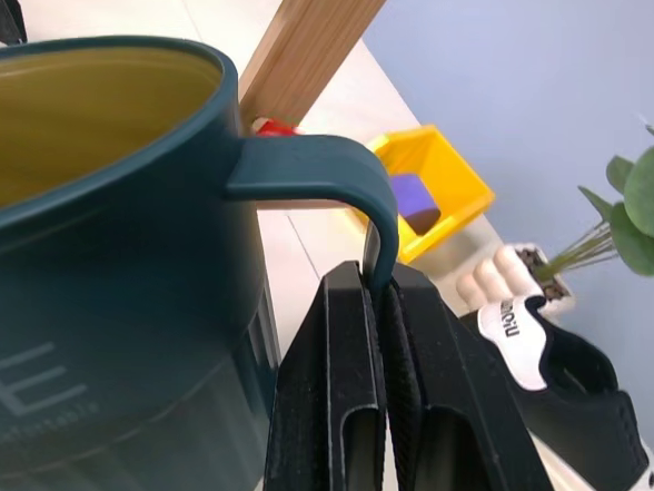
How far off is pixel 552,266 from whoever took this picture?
46.1 cm

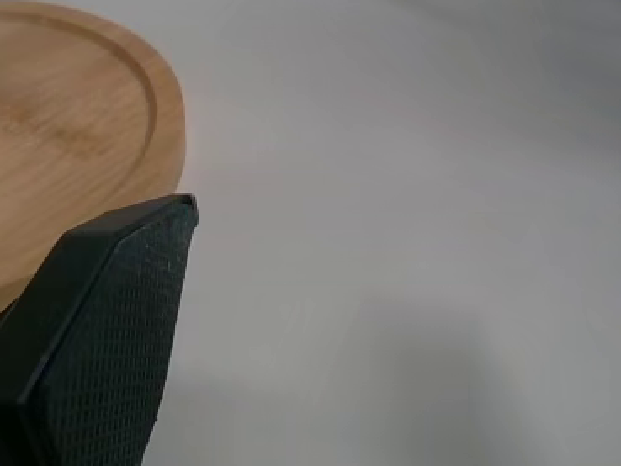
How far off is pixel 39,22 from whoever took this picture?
21.5 cm

